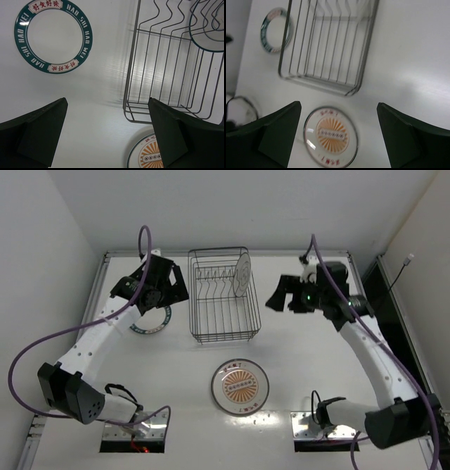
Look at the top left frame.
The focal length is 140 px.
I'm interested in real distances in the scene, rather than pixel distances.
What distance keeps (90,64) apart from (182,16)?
0.945 ft

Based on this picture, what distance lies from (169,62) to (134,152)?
288mm

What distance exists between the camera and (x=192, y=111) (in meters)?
0.427

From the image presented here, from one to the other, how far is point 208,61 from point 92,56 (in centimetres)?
34.3

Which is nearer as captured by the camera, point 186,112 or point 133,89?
point 133,89

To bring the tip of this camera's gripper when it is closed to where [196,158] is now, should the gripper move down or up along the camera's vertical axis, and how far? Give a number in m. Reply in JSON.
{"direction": "down", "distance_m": 0.019}

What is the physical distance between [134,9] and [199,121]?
1.154ft

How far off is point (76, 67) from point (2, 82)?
186 millimetres

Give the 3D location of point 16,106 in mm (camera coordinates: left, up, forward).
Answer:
(249, -58, 350)

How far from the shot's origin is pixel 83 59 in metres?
0.352

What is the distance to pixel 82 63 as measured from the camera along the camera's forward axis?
0.358 metres

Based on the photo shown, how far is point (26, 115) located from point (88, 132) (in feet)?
1.030

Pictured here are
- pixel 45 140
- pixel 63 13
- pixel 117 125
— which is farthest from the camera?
pixel 117 125

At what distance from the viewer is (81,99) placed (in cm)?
37.1

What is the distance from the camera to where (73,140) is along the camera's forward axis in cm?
38.5

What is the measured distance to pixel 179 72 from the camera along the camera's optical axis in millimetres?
401

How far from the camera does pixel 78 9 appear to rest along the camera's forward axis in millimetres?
335

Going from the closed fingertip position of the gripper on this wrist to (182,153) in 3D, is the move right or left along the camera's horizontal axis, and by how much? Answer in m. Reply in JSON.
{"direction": "right", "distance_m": 0.047}

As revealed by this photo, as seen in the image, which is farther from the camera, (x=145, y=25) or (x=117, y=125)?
(x=117, y=125)

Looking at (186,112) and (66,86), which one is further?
(186,112)

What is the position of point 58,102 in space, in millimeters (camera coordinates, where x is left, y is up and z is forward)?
(52, -17, 129)

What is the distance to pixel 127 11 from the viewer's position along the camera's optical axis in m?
0.357

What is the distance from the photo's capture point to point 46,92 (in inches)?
13.98

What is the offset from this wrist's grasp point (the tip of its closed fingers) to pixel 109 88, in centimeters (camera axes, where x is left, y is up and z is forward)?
(0.5, 0.7, 22.8)

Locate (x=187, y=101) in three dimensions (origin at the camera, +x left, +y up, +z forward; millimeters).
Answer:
(-228, -54, 419)

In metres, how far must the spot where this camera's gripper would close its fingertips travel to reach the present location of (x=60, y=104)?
0.048

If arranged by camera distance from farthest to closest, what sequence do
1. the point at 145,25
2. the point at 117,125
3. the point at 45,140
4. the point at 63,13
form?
1. the point at 117,125
2. the point at 145,25
3. the point at 63,13
4. the point at 45,140
